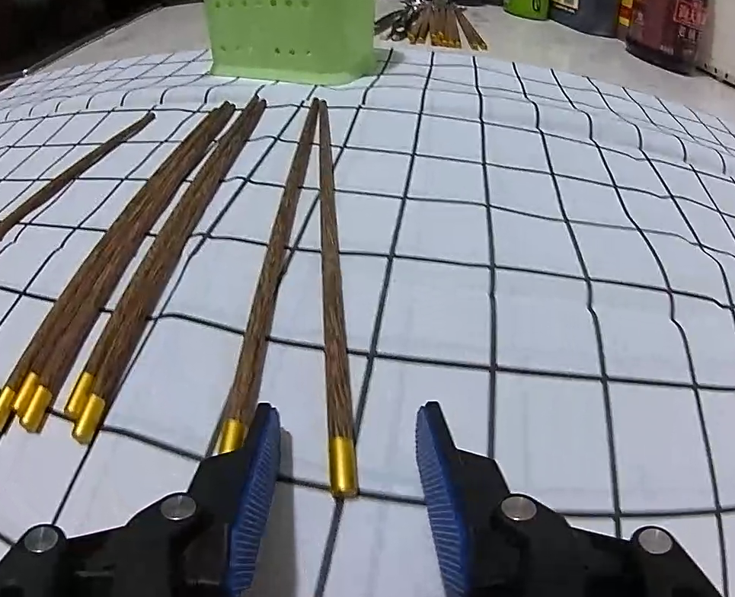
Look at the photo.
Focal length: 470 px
- Which is further off, the point at [269, 177] or the point at [222, 16]?
- Looks like the point at [222, 16].
- Which is further off, the point at [533, 397] or the point at [229, 278]?
- Looks like the point at [229, 278].
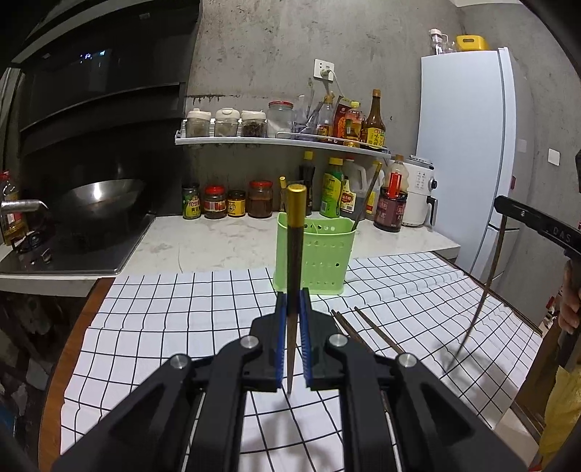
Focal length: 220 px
- Which is further off, the point at [390, 116] or the point at [113, 160]?
- Looks like the point at [390, 116].
- Which is further off, the point at [339, 73] or the point at [379, 395]?
- Looks like the point at [339, 73].
